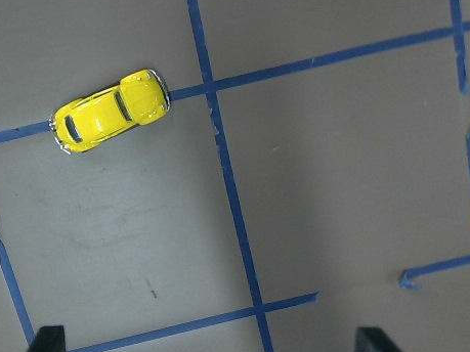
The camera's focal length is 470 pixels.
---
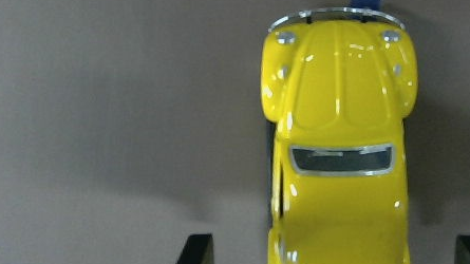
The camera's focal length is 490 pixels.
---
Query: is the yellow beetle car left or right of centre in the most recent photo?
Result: Right.
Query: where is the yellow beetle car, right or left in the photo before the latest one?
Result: Left.
